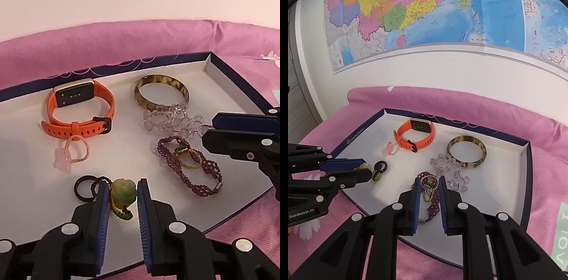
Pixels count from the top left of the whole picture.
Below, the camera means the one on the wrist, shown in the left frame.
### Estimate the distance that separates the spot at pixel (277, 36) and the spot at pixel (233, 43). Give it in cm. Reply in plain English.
roughly 17.4 cm

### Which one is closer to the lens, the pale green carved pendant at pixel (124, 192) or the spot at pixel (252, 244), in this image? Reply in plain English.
The spot at pixel (252, 244) is closest.

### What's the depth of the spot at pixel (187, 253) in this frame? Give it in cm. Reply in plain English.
Maybe 6.7 cm.

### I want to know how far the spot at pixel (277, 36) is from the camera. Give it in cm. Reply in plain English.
The spot at pixel (277, 36) sits about 41.1 cm away.

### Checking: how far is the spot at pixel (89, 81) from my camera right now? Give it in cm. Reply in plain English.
Roughly 21.0 cm from the viewpoint.

